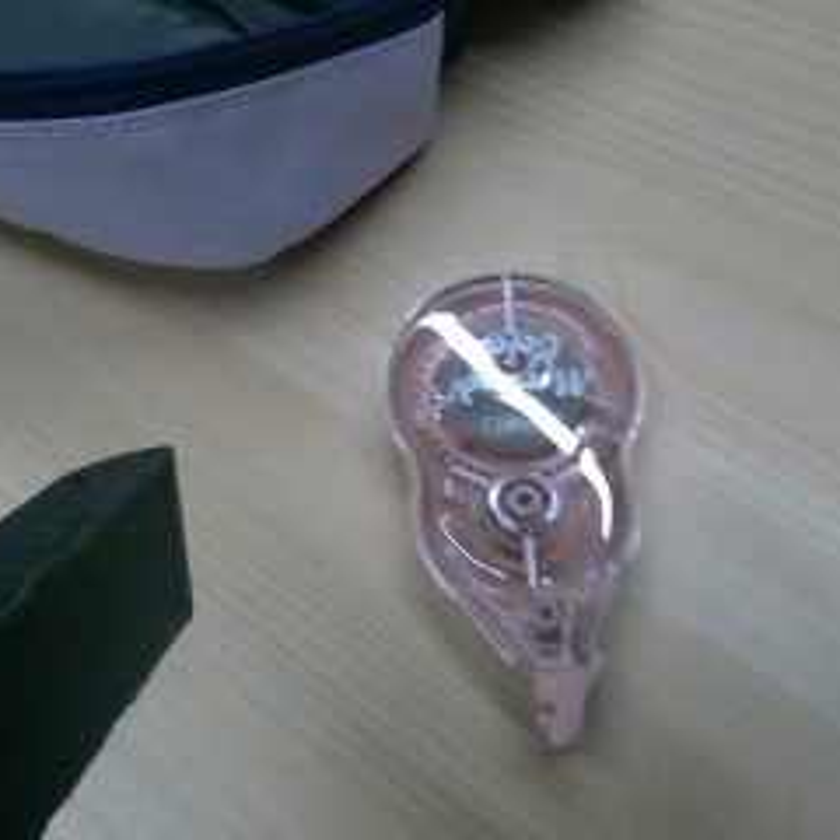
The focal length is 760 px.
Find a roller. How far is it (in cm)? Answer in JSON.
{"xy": [516, 474], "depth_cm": 14.1}
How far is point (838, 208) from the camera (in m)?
0.190
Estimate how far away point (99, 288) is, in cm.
17.8
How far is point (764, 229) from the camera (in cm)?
18.7
